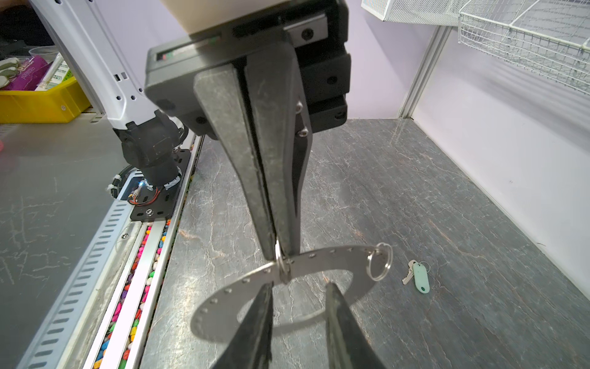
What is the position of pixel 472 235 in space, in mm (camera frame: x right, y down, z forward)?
(361, 107, 425)

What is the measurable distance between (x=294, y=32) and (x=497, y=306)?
47.9cm

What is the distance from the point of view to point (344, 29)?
0.294 feet

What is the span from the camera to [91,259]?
34.1 centimetres

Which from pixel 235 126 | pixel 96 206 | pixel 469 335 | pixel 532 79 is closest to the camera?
pixel 235 126

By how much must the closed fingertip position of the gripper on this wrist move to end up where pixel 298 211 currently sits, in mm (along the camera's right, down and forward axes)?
(0, -37, 2)

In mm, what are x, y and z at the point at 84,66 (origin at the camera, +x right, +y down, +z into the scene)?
(-299, -149, 291)

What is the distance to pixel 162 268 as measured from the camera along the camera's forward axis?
34.4 centimetres

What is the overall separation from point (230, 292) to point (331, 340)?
5.2 centimetres

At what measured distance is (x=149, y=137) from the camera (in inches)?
14.61

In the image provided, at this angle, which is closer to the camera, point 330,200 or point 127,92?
point 127,92

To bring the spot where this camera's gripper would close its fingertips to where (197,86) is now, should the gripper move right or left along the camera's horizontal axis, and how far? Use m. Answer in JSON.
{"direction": "left", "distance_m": 0.040}

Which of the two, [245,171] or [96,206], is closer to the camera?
[245,171]

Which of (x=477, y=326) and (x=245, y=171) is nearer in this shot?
(x=245, y=171)

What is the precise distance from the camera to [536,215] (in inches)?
17.32

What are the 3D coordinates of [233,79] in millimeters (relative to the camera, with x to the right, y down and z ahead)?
(-24, -35, 78)

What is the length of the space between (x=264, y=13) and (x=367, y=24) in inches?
26.69

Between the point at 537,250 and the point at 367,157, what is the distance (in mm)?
378

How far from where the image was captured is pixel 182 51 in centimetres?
8.7

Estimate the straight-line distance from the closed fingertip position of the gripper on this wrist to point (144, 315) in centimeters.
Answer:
32.6

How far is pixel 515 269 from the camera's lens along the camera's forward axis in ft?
1.243

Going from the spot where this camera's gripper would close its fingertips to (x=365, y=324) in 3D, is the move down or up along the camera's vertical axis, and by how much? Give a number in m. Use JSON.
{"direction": "down", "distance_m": 0.148}

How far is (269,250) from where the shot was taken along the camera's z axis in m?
0.093

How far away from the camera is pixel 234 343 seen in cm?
6.7

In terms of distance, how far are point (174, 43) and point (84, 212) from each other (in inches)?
19.00

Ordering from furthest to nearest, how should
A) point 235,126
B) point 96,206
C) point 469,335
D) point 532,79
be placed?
1. point 532,79
2. point 96,206
3. point 469,335
4. point 235,126

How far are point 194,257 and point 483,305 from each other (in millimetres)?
483
